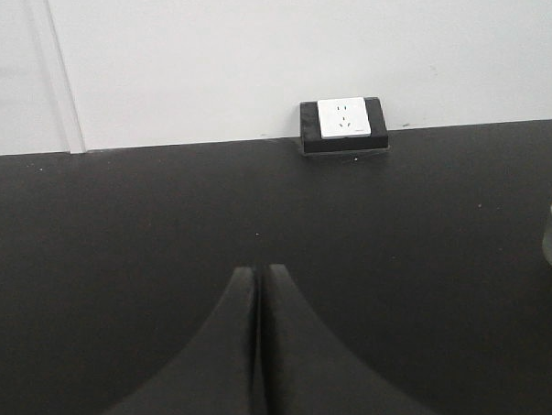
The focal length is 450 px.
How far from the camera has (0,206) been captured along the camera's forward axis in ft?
2.181

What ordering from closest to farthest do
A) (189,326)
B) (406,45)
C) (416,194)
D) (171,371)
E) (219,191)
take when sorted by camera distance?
(171,371) < (189,326) < (416,194) < (219,191) < (406,45)

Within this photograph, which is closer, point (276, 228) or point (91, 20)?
point (276, 228)

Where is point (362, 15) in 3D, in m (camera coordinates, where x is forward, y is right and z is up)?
(0.763, 0.147, 0.330)

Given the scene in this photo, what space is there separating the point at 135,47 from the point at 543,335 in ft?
2.354

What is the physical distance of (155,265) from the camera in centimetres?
51.5

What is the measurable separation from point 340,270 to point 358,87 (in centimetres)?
45.4

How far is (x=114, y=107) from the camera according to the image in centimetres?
82.2

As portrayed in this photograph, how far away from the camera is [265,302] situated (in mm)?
101

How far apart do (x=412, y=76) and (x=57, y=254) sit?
25.86 inches

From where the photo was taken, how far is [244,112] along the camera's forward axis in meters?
0.842

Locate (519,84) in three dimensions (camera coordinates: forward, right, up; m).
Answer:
(0.840, 0.447, 0.227)

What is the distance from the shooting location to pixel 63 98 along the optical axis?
801 millimetres

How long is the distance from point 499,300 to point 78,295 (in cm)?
42.0

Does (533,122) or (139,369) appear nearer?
(139,369)

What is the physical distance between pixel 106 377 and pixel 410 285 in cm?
29.6

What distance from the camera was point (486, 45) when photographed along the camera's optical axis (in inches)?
31.49

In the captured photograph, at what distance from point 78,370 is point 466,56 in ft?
2.546

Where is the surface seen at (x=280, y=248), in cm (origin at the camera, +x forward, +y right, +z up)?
(53.4, 0.5, -4.8)

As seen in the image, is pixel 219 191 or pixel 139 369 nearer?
pixel 139 369

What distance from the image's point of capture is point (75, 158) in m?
0.825

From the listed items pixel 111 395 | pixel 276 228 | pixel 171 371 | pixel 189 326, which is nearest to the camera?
pixel 171 371

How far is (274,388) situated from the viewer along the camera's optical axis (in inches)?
3.43
